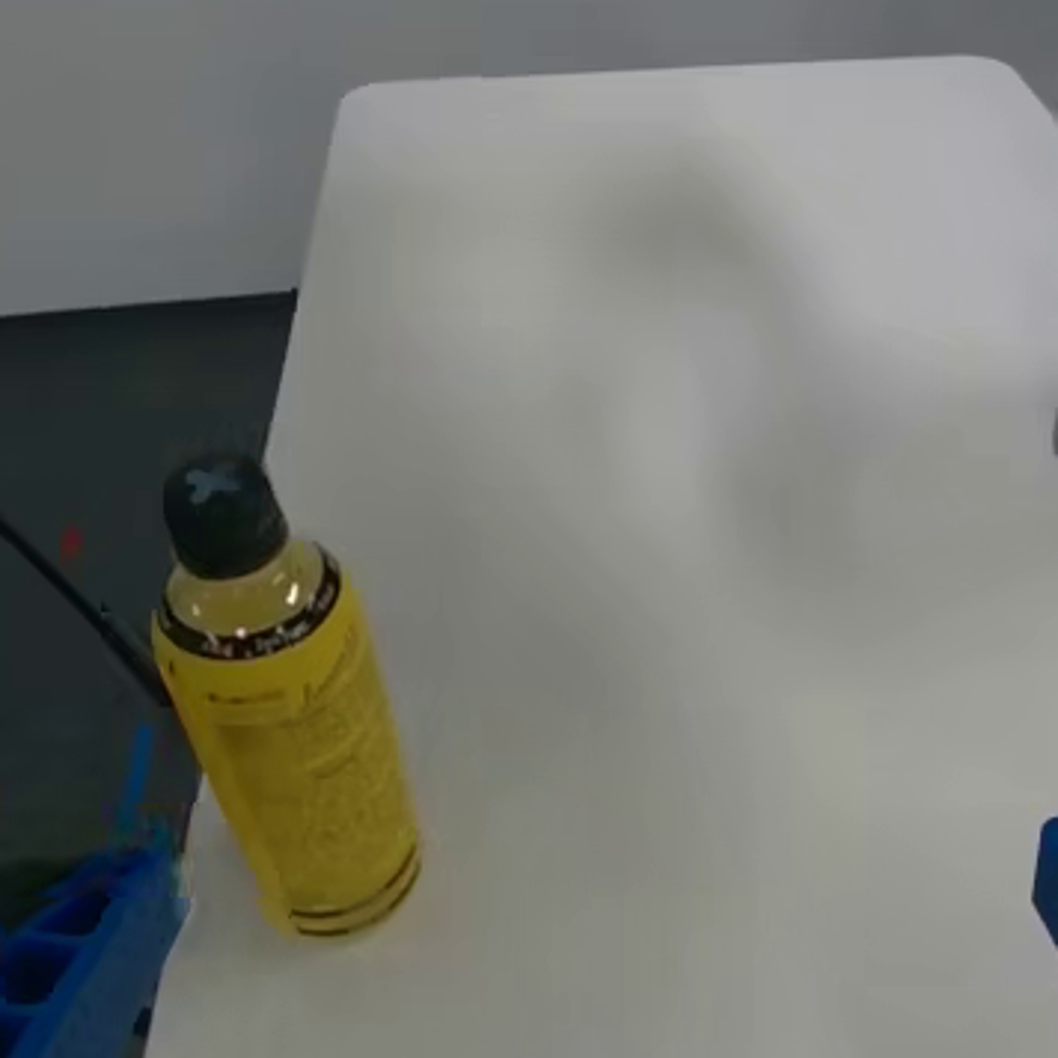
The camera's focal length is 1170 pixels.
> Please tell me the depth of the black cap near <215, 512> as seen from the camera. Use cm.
31.8
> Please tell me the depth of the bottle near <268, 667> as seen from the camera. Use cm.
33.8
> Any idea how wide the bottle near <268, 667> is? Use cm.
6.1
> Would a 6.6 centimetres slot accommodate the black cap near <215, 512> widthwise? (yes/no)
yes
